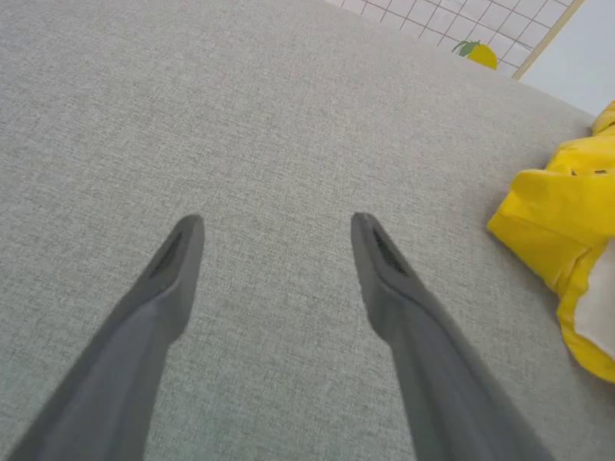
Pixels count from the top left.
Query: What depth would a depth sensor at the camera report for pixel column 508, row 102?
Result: ~35.1 cm.
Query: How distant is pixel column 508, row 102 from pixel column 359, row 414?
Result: ~31.8 cm.
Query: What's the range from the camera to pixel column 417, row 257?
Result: ~19.7 cm.
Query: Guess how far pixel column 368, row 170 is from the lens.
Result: ~21.9 cm.
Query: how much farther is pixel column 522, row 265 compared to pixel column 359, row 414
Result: ~6.6 cm.
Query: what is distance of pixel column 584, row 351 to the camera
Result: ~19.5 cm.
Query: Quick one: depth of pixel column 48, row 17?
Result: ~21.3 cm.
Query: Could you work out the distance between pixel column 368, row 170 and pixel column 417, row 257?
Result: ~5.7 cm.
